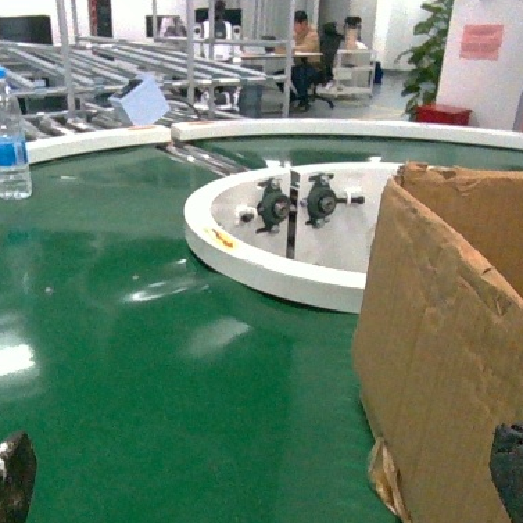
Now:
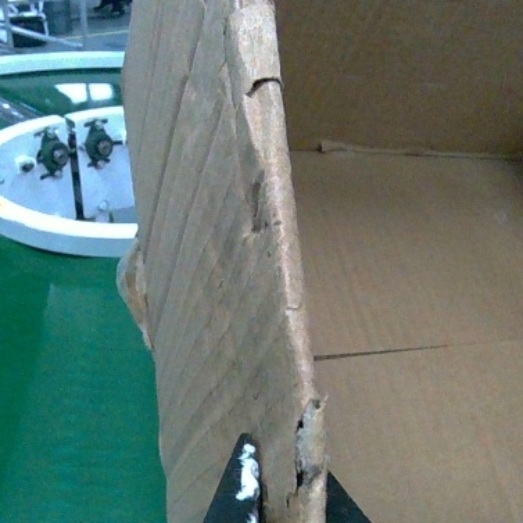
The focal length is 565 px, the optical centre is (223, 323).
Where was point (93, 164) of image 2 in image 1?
[312, 222]
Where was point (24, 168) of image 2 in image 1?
[243, 218]
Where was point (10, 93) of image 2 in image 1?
[224, 152]
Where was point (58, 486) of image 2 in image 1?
out of view
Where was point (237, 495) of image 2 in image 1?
on the gripper
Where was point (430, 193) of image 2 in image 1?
out of view
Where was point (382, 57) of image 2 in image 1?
out of view
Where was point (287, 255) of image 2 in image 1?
moved
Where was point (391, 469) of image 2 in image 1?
out of view
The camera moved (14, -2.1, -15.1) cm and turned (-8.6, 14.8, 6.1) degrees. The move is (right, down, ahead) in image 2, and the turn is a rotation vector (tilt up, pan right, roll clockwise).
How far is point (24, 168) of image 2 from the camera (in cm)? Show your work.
Same point in image 1: (243, 218)
Lens distortion: small
With the camera's turn undone = (243, 218) rotated by (8.6, -14.8, -6.1) degrees = (76, 129)
Disparity in x = 76 − 24 = 52 px
Pixels from centre = 76 − 223 = -147 px
Depth = (focal length × move right − pixels from centre × move ahead) / disparity = (565 × 14 − (-147) × (-15.1)) / 52 = (7910 − 2219.7) / 52 = 5690.3 / 52 = 109.4 cm
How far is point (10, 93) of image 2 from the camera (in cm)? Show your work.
Same point in image 1: (224, 152)
Lens distortion: small
With the camera's turn undone = (224, 152) rotated by (8.6, -14.8, -6.1) degrees = (45, 54)
Disparity in y = 54 − 93 = -39 px
Pixels from centre = 54 − 323 = -269 px
Depth = (focal length × move down − pixels from centre × move ahead) / disparity = (565 × (-2.1) − (-269) × (-15.1)) / (-39) = (-1186.5 − 4061.9) / (-39) = -5248.4 / (-39) = 134.6 cm
